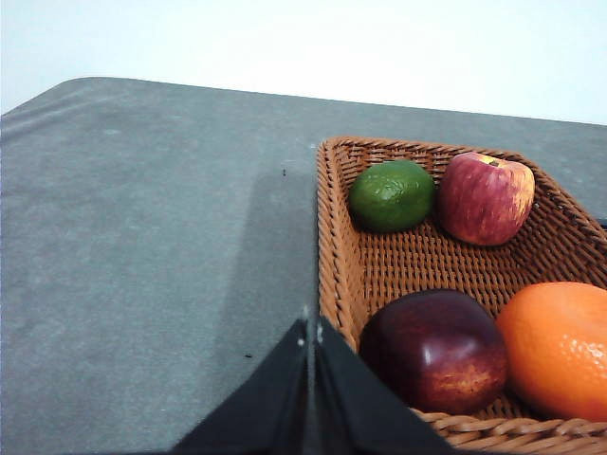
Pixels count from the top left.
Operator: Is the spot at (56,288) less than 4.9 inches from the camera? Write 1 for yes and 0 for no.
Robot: 0
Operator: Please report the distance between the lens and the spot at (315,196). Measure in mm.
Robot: 436 millimetres
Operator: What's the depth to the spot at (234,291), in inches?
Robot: 12.1 inches
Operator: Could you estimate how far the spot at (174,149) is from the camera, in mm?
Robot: 499 millimetres
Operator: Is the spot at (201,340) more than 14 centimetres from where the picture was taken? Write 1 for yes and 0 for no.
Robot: 1
